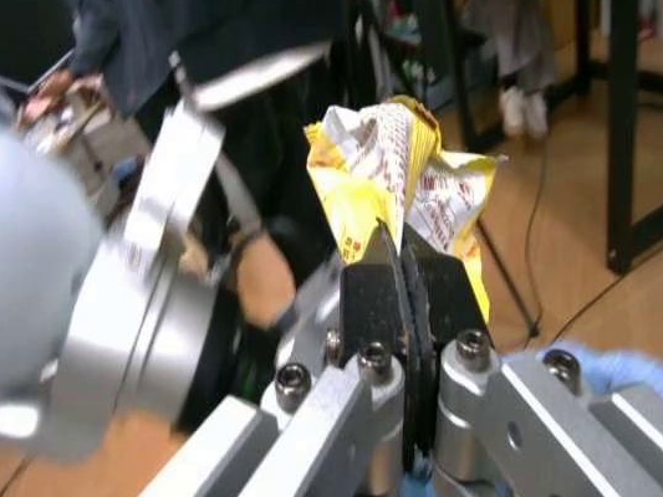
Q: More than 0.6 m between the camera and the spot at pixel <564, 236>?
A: Yes.
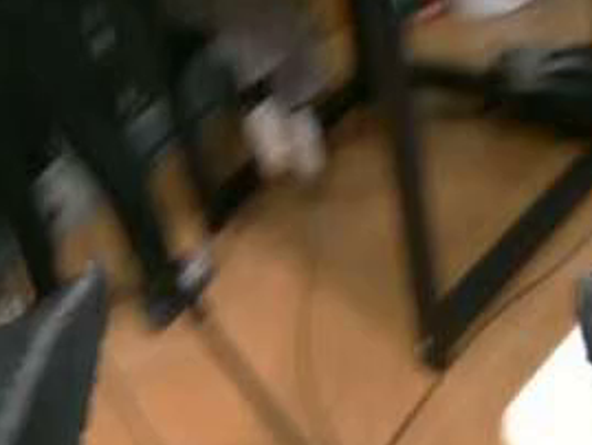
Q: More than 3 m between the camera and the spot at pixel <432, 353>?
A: No.
